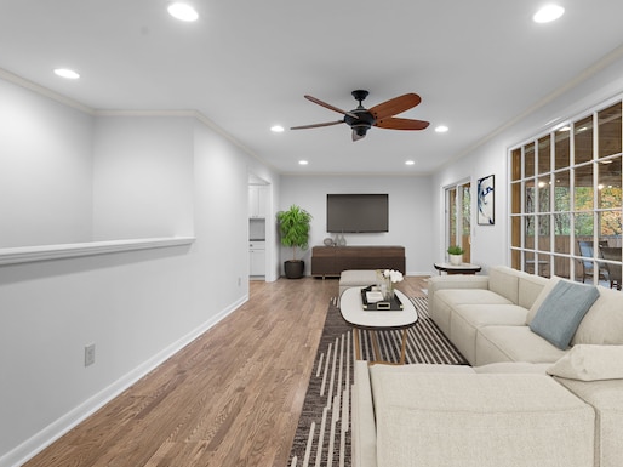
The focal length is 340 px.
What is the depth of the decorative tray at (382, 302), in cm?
312.1
